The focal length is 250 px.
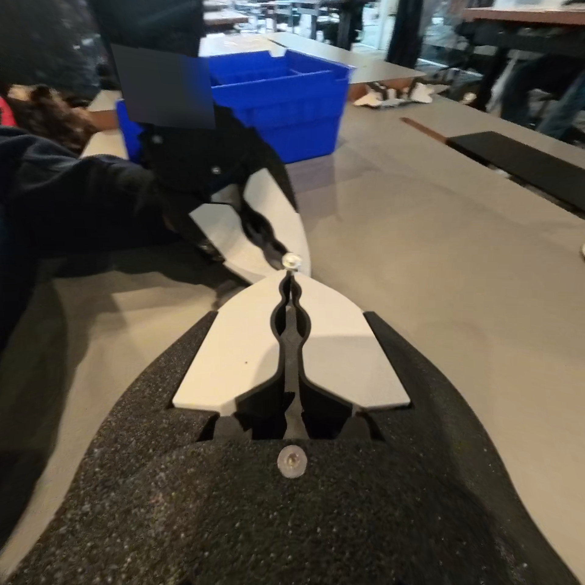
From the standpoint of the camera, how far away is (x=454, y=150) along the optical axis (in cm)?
39.1

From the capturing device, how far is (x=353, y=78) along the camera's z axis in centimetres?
58.6

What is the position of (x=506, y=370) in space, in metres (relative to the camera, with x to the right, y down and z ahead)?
(0.146, 0.053, 0.167)

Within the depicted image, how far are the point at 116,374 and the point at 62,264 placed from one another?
15.6 centimetres

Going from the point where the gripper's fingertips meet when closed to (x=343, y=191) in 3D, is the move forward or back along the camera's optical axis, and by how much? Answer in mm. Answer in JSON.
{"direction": "forward", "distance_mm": 179}

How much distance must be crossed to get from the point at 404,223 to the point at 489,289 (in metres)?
0.106

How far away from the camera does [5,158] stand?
210 mm

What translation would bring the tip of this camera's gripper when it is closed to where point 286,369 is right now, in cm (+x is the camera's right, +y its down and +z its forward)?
(-0.4, 6.4, 2.9)

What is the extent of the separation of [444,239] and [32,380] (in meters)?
0.369

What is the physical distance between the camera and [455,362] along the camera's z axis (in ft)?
0.565

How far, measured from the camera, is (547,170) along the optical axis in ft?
1.118

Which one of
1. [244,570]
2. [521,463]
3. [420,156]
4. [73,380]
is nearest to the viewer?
[244,570]

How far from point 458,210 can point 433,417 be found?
1.004 feet

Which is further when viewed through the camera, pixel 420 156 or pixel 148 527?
pixel 420 156

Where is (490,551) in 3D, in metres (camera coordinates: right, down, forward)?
(0.031, 0.040, 0.038)

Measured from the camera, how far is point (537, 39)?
4.005 ft

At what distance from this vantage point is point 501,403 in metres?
0.154

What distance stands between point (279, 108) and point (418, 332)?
0.307m

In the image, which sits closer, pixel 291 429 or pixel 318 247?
pixel 291 429

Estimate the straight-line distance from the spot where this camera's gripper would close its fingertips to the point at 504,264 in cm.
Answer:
21.8

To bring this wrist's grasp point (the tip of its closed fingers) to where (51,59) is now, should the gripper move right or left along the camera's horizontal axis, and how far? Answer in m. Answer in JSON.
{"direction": "left", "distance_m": 0.911}

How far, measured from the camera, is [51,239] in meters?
0.239

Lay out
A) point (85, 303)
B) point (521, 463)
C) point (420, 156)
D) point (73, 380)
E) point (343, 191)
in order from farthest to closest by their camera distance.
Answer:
1. point (420, 156)
2. point (343, 191)
3. point (85, 303)
4. point (73, 380)
5. point (521, 463)

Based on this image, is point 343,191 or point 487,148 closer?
point 343,191

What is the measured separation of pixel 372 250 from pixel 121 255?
258 mm

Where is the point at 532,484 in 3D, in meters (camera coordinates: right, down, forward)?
(0.126, 0.101, 0.129)

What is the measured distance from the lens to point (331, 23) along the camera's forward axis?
137.61 inches
